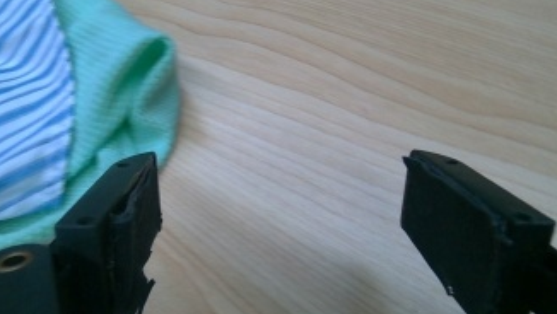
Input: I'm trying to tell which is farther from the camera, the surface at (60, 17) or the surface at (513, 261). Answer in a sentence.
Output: Of the surface at (60, 17) and the surface at (513, 261), the one sitting further away is the surface at (60, 17).
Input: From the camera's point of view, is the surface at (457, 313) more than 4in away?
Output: Yes.
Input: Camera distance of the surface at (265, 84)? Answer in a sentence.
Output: The camera is separated from the surface at (265, 84) by 6.7in.
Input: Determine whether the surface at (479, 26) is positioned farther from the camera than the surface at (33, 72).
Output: Yes.
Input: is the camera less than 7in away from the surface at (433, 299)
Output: Yes.
